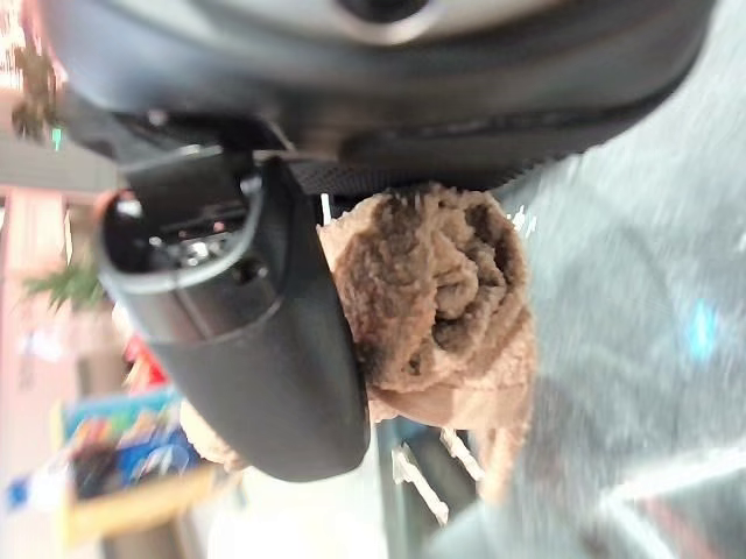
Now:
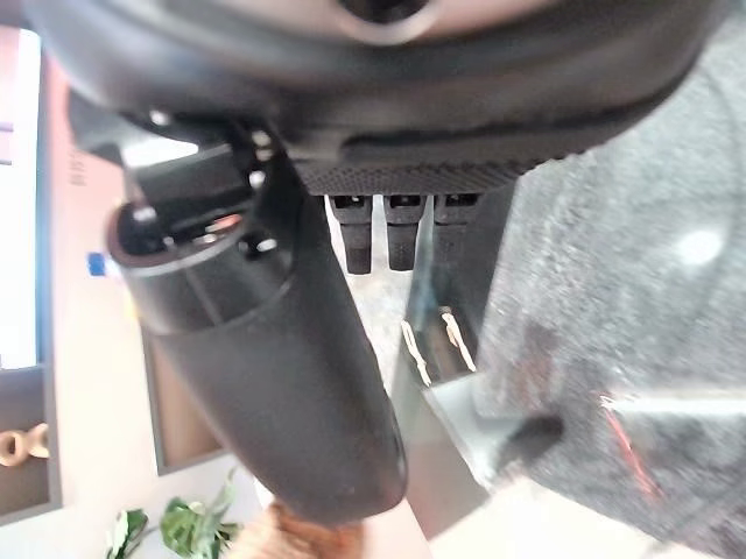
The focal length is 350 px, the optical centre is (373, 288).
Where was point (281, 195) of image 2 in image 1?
on the gripper
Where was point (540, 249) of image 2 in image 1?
hidden
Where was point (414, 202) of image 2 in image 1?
on the gripper
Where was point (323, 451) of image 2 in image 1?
moved
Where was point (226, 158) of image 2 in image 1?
on the gripper
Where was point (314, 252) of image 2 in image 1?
on the gripper
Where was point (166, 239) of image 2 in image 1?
on the gripper
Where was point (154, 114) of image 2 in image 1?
on the gripper
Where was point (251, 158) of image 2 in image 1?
on the gripper
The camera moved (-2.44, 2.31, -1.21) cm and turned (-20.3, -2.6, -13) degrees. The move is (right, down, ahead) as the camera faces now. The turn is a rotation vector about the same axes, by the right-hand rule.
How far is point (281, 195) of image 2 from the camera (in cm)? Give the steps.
In image 1: it moves with the camera, so can't triangulate
Depth ≈ 5.5 cm
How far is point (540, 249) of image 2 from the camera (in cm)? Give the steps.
In image 1: hidden, so can't triangulate
Depth ≈ 56.5 cm
